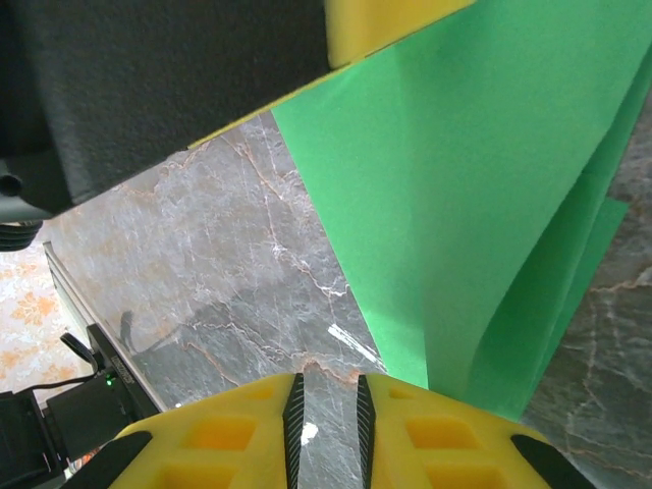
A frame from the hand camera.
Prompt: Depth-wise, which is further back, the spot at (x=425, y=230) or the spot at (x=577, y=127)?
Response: Measured from the camera, the farther of the spot at (x=425, y=230) and the spot at (x=577, y=127) is the spot at (x=425, y=230).

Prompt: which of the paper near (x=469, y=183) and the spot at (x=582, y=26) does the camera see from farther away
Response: From the camera's viewpoint, the farther of the paper near (x=469, y=183) and the spot at (x=582, y=26) is the paper near (x=469, y=183).

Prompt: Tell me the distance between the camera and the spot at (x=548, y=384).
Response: The range from the camera to the spot at (x=548, y=384) is 8 cm.

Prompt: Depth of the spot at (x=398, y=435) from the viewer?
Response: The camera sees the spot at (x=398, y=435) at a depth of 6 cm.

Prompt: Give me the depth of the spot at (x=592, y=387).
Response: Relative to the camera, the spot at (x=592, y=387) sits at a depth of 8 cm.

